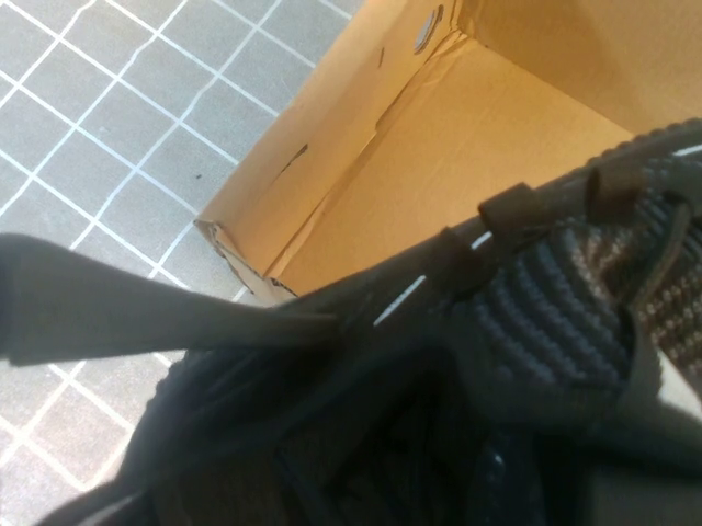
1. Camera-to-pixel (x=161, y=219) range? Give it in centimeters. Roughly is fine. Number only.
39
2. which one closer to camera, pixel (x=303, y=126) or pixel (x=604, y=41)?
pixel (x=303, y=126)
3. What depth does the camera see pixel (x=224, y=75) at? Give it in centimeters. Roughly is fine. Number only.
41
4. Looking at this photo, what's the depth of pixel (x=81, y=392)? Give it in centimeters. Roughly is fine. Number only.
37
